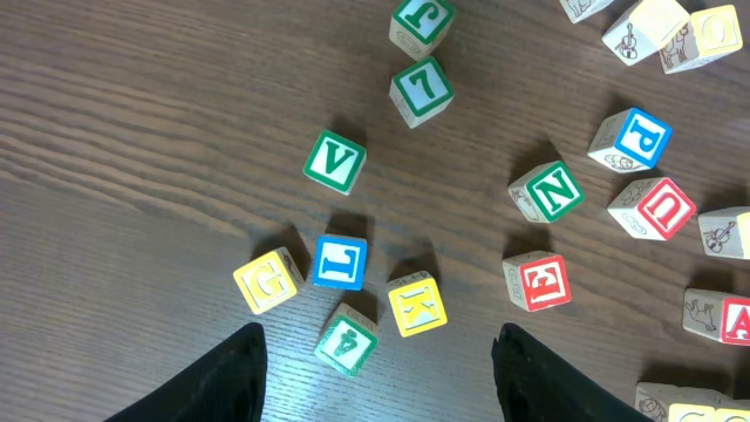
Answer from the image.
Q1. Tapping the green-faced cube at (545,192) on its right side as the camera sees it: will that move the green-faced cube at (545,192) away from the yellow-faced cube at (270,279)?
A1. no

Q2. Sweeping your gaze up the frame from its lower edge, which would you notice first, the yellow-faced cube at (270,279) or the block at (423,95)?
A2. the yellow-faced cube

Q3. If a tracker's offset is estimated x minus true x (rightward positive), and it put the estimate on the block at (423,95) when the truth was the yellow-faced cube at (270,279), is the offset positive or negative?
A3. positive

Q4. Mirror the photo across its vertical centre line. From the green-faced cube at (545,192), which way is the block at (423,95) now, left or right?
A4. right

